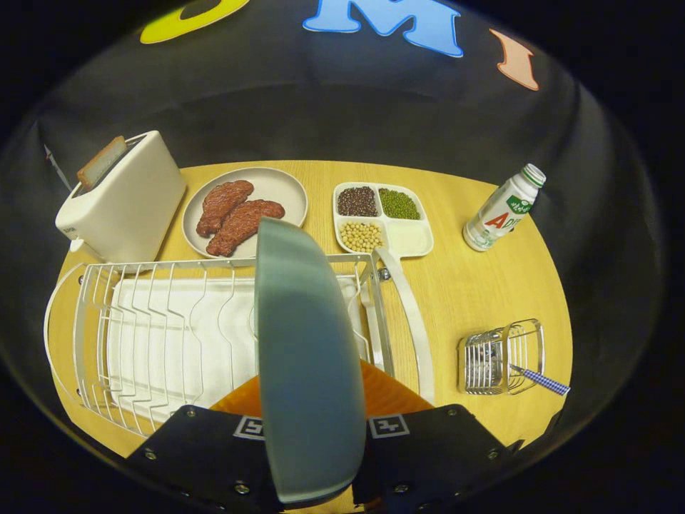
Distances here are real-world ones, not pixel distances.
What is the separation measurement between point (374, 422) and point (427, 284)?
0.936ft

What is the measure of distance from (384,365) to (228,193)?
36.4 centimetres

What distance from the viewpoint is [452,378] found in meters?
0.247

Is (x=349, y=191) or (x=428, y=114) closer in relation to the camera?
(x=349, y=191)

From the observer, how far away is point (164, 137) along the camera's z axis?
369 millimetres

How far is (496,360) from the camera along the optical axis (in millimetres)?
197

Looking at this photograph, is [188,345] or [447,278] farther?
[447,278]

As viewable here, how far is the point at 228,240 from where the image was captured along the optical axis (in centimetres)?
29.1

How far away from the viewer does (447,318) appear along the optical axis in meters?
0.298

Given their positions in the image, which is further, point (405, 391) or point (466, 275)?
point (466, 275)

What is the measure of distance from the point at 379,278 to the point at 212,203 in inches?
11.49

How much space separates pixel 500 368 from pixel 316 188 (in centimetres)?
42.1

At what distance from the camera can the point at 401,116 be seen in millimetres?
449

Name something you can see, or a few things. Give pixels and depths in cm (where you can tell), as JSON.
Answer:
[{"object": "spoon", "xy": [540, 380]}, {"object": "dish rack", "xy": [147, 343], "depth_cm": 20.2}, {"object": "small wire basket", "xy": [501, 355]}, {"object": "plate", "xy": [304, 357]}, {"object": "wooden table", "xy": [469, 285], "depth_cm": 33.4}, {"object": "small bottle", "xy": [502, 208], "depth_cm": 28.4}]

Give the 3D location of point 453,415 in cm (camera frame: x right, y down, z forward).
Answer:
(4.4, 6.8, 6.1)

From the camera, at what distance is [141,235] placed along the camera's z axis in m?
0.231

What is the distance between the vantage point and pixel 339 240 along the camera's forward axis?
326mm

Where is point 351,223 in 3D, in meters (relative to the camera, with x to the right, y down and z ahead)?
(0.014, -0.057, 0.347)
